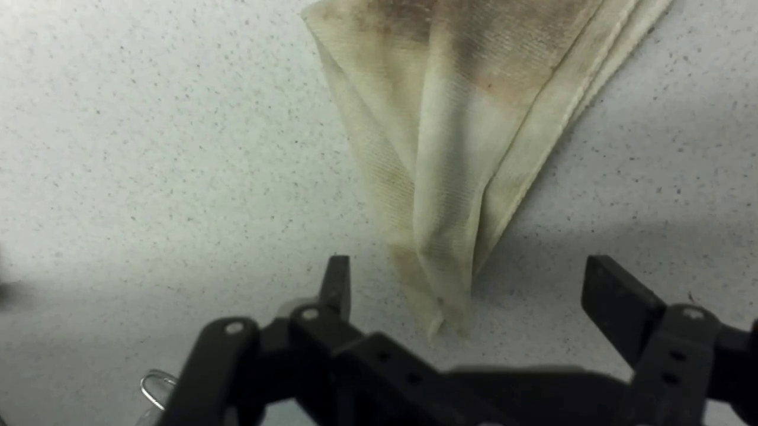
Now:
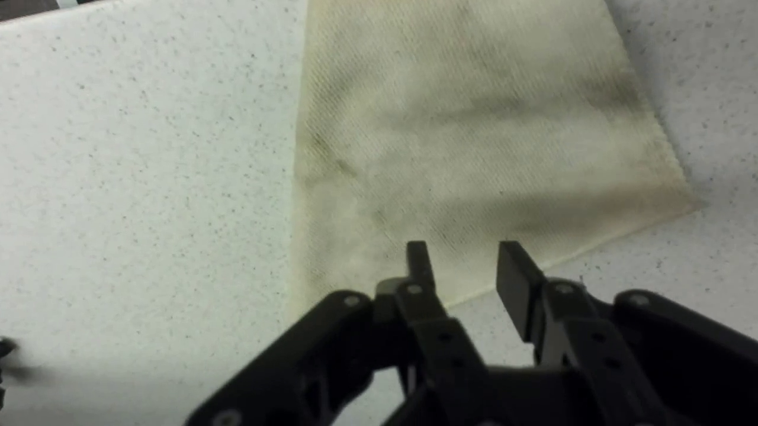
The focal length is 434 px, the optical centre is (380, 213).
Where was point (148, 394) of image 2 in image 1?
[142, 311]
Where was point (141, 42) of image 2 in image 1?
out of view
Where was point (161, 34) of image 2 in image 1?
out of view
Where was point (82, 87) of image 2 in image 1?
out of view
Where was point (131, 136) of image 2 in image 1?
out of view
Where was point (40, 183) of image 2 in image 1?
[28, 6]
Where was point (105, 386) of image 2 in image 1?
[92, 303]
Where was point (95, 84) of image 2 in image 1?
out of view
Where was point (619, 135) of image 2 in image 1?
out of view
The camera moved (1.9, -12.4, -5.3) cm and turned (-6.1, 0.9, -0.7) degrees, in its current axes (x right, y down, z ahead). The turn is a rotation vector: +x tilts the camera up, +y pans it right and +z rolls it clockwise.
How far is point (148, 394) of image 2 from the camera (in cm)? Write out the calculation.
In image 1: (142, 311)
Lens distortion: small
Corrected for the turn = (142, 311) rotated by (6.1, -0.9, 0.7) degrees = (136, 261)
Disparity in y = 261 - 394 = -133 px
Pixels from centre = 261 - 213 = 48 px
Depth = (focal length × move down - pixels from centre × move ahead) / disparity = (434 × (-12.4) - 48 × (-5.3)) / (-133) = (-5381.6 - (-254.4)) / (-133) = -5127.2 / (-133) = 38.6 cm
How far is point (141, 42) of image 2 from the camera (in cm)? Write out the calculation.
In image 1: out of view, so can't triangulate
Estimated depth ≈ 22.2 cm
